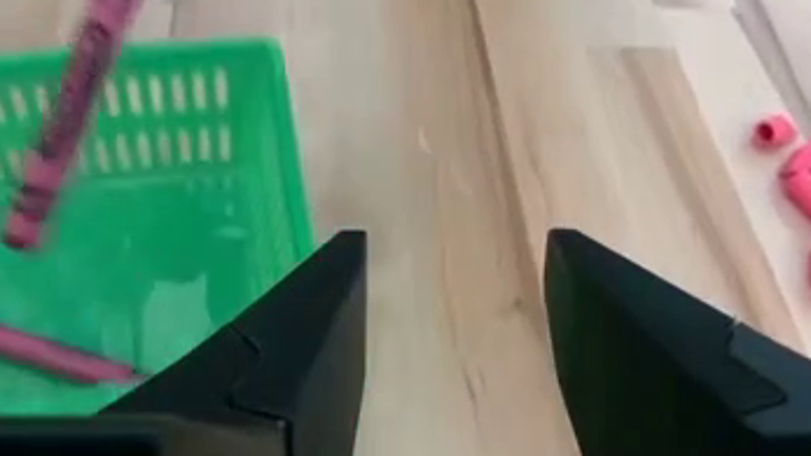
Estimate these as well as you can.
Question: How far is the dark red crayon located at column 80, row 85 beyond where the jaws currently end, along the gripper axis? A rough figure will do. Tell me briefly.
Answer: About 2 inches along the axis.

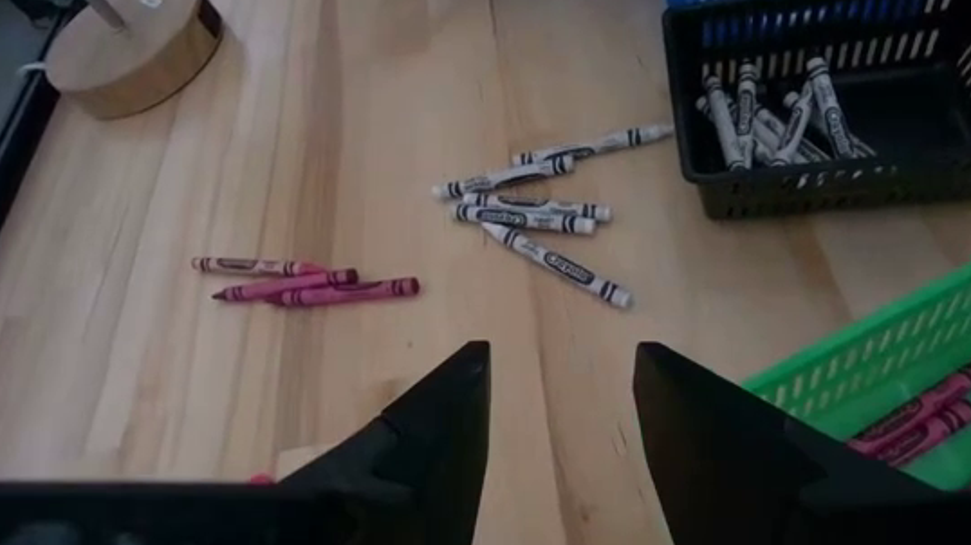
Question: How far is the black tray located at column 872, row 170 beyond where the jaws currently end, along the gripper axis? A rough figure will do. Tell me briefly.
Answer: About 5 inches along the axis.

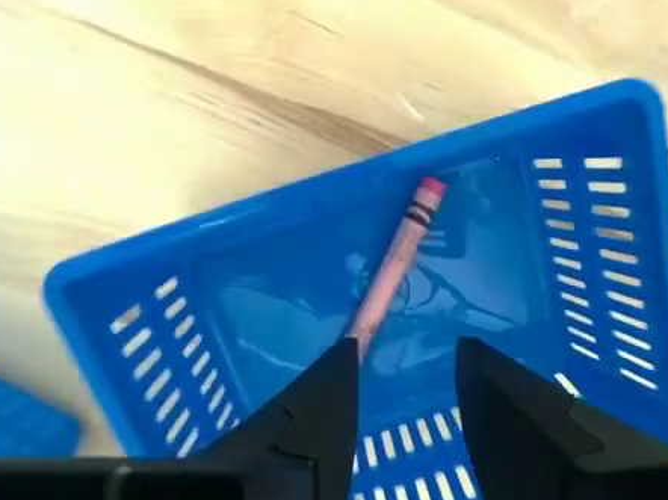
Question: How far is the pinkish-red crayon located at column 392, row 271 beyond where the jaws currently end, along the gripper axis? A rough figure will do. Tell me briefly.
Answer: About 2 inches along the axis.

